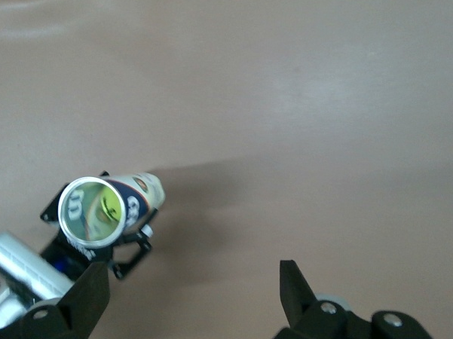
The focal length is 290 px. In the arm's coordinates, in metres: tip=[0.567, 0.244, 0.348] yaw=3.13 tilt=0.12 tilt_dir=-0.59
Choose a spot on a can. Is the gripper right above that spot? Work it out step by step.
Can: at (99, 207)
Where the gripper would land: (226, 184)
Offset right in the picture ~ -0.138 m
Offset up in the picture ~ -0.004 m
Picture right, in the arm's axes = (cos(yaw), sin(yaw)) = (cos(3.13), sin(3.13)) = (-1.000, 0.012)
Picture up, in the arm's axes = (-sin(yaw), cos(yaw)) = (-0.012, -1.000)
Move = offset right * picture right + offset up * picture up = -0.138 * (-1.000, 0.012) + (-0.004) * (-0.012, -1.000) = (0.138, 0.002) m
New position = tip + move = (0.567, 0.244) + (0.138, 0.002) = (0.705, 0.246) m
Distance to move = sqrt(0.138**2 + 0.002**2) = 0.138 m
Lined up (within 0.02 m)? 0.138 >= 0.02, so no
